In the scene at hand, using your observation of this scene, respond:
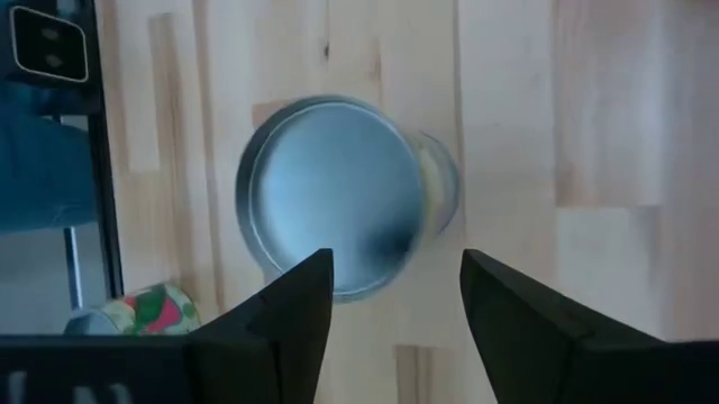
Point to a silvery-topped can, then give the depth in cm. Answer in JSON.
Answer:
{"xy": [336, 196], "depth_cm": 11.8}

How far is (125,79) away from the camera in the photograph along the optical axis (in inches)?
11.12

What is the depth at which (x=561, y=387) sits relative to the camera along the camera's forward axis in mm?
60

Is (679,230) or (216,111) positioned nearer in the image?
(679,230)

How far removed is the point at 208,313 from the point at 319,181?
0.202m

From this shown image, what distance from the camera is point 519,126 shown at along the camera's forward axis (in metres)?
0.186

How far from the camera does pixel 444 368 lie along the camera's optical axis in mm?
208

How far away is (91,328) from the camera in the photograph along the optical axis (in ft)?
0.758

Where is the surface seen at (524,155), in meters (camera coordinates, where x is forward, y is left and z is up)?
(0.186, -0.082, 0.026)

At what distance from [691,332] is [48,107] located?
1.430 feet

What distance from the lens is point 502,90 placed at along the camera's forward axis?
187 mm

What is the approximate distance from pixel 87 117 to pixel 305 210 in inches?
11.05

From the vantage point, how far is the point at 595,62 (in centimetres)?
17.2

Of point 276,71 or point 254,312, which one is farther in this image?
point 276,71

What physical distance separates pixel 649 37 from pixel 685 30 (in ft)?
0.042

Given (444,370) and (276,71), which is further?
(276,71)

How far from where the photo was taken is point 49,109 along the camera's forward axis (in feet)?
0.926

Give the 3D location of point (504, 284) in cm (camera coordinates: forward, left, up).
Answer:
(7.8, -3.0, -1.7)
